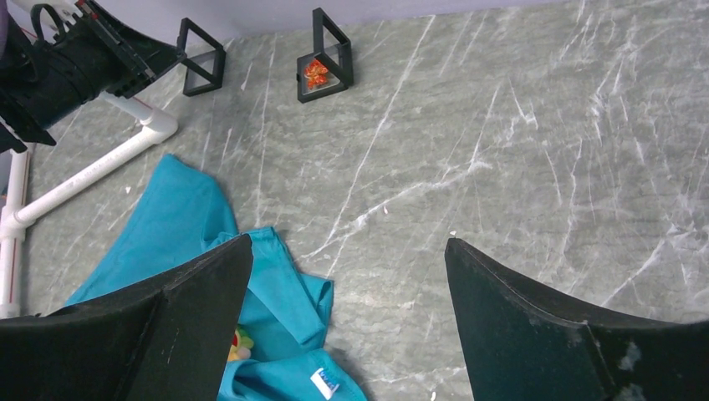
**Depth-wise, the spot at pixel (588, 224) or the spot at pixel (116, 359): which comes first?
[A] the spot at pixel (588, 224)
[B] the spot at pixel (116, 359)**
B

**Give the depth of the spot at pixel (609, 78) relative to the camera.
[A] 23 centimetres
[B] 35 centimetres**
B

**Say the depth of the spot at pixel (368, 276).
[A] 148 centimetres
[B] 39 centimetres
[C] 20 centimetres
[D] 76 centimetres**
B

